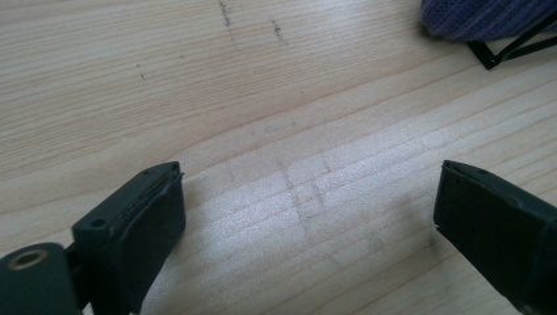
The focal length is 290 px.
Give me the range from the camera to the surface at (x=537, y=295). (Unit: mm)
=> 60 mm.
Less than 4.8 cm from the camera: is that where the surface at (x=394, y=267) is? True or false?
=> False.
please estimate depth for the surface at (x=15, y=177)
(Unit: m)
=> 0.106 m.
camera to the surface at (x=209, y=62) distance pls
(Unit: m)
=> 0.127 m.
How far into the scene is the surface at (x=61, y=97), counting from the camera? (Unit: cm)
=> 11.8 cm.
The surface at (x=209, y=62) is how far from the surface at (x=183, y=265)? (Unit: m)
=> 0.085 m.
